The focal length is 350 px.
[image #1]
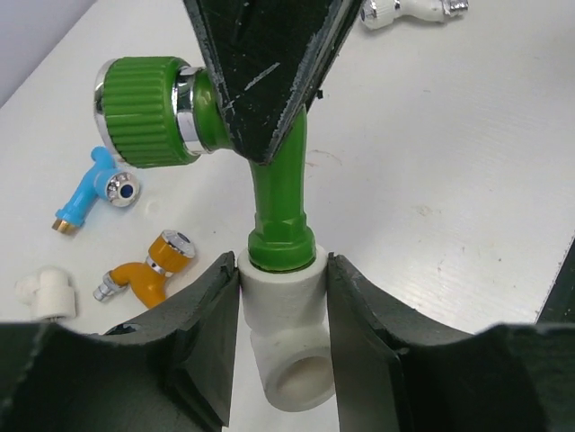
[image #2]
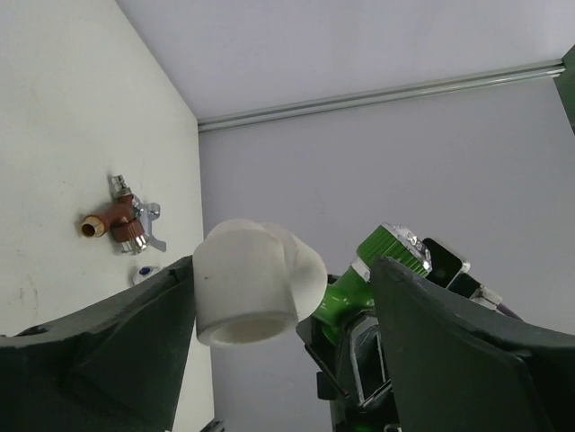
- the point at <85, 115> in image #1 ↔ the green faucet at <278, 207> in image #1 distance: 45.1cm
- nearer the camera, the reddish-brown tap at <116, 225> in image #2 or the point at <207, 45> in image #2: the reddish-brown tap at <116, 225> in image #2
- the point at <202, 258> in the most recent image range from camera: 11.8cm
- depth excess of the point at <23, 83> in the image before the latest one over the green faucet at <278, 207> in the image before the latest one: 39.2cm
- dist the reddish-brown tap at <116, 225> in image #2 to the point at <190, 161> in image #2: 39.2cm
